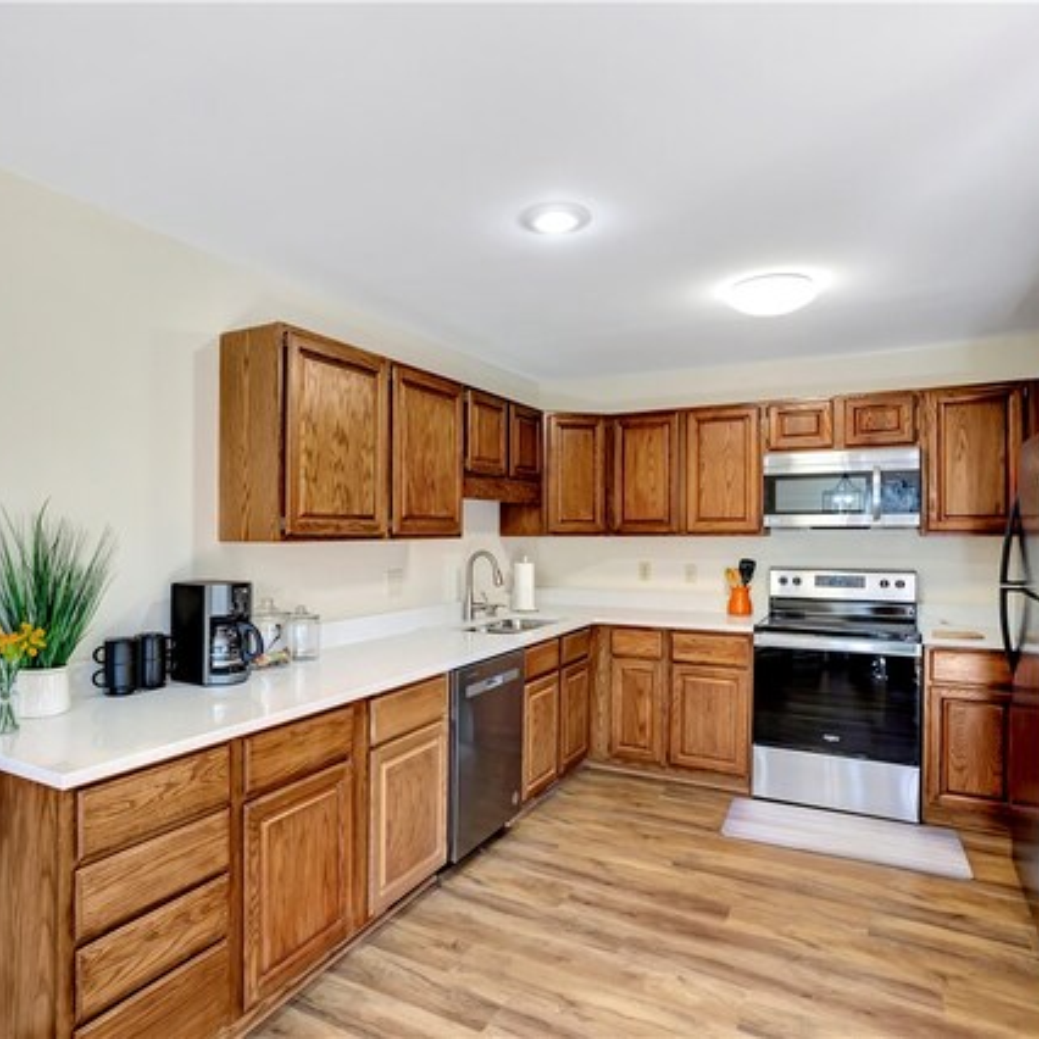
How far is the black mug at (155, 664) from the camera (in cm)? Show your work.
Opposite edges: (152, 631), (154, 690)
Actual size ≈ 18.6 cm
Size in pixels = √((154 - 152)² + (690 - 631)²) = 59 px
Focal length ≈ 720 px
Distance = focal length · actual size / size in pixels = 720 · 18.6 / 59 = 227.0 cm
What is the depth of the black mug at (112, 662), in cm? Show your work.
Opposite edges: (115, 637), (115, 696)
Actual size ≈ 18.0 cm
Size in pixels = 696 - 637 = 59 px
Distance = focal length · actual size / size in pixels = 720 · 18.0 / 59 = 219.7 cm
